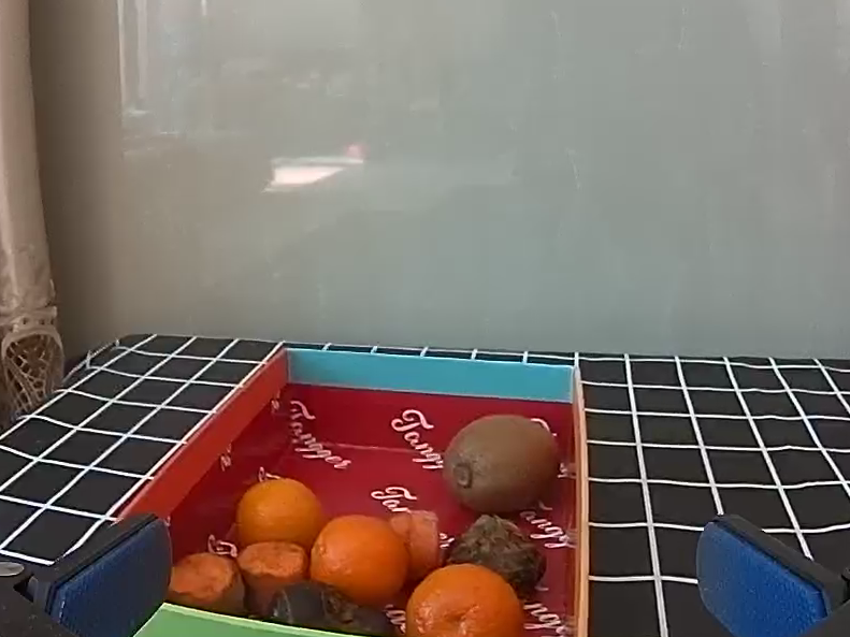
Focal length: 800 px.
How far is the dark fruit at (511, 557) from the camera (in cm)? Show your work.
Real size ≈ 3.7 cm
Edge pixels: (461, 535), (543, 571)
Apparent size = sqrt((543 - 461)^2 + (571 - 535)^2) = 90 px
Depth = focal length * real size / apparent size = 800 * 3.7 / 90 = 32.9 cm
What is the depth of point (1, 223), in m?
0.607
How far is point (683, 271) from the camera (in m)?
0.616
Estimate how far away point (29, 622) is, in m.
0.078
